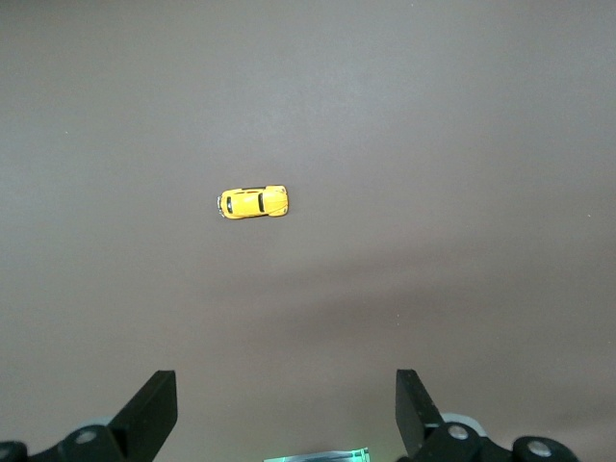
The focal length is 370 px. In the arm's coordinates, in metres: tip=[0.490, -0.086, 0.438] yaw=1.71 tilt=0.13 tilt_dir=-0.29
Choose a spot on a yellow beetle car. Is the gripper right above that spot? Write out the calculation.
Yellow beetle car: at (244, 202)
Going straight down, the gripper lands at: (319, 216)
Gap right in the image ≈ -0.112 m
Gap up in the image ≈ 0.028 m
Image right, in the arm's axes = (cos(yaw), sin(yaw)) = (cos(1.71), sin(1.71)) = (-0.139, 0.990)
Image up, in the arm's axes = (-sin(yaw), cos(yaw)) = (-0.990, -0.139)
Move = gap right * image right + gap up * image up = -0.112 * (-0.139, 0.990) + 0.028 * (-0.990, -0.139) = (-0.012, -0.115) m
New position = tip + move = (0.490, -0.086) + (-0.012, -0.115) = (0.478, -0.201) m
Distance to move = sqrt((-0.012)^2 + (-0.115)^2) = 0.116 m
Lined up (within 0.02 m)? 0.116 >= 0.02, so no
